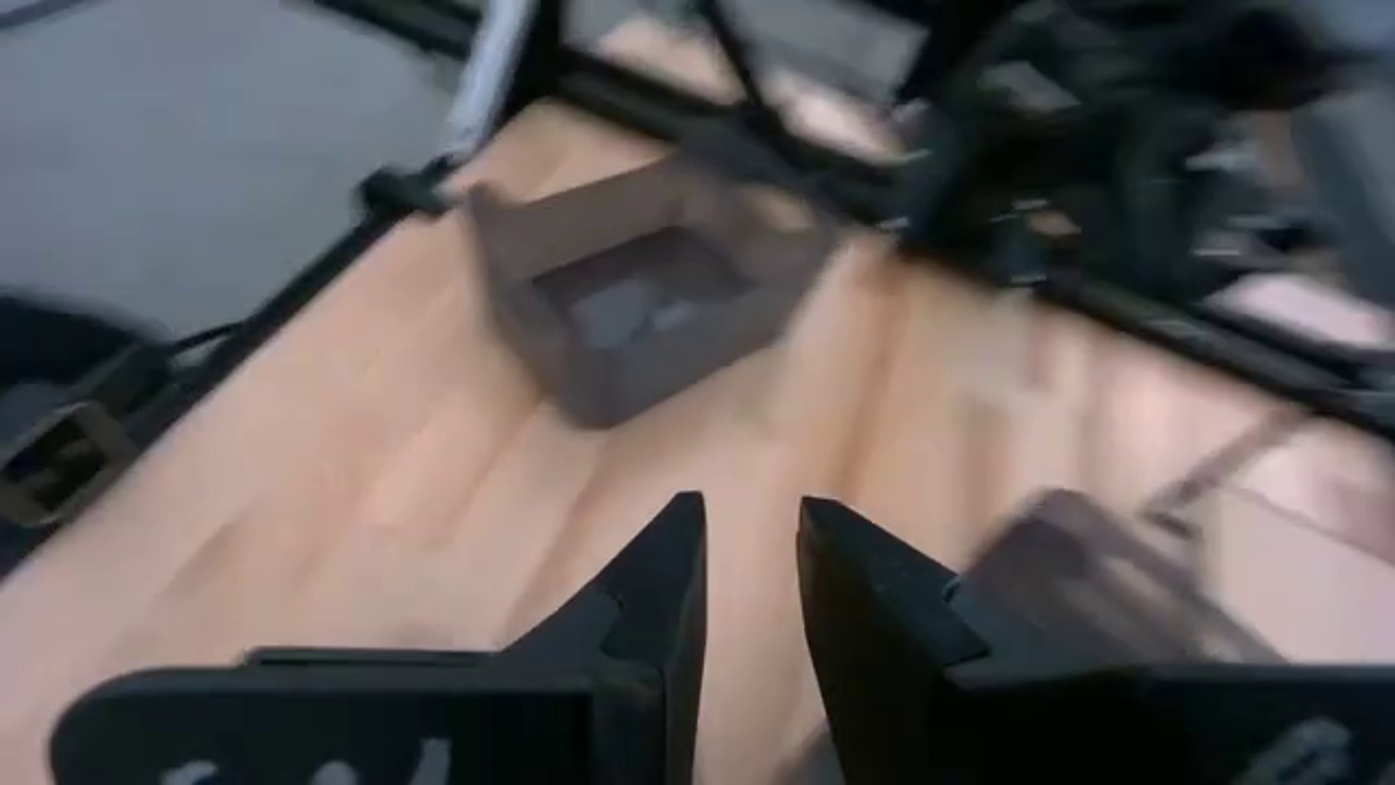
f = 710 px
Q: Would the grey basket make it through a 0.3 meters-wide passage?
A: yes
Q: depth of the grey basket
I need it in meters. Just the number.
A: 0.472
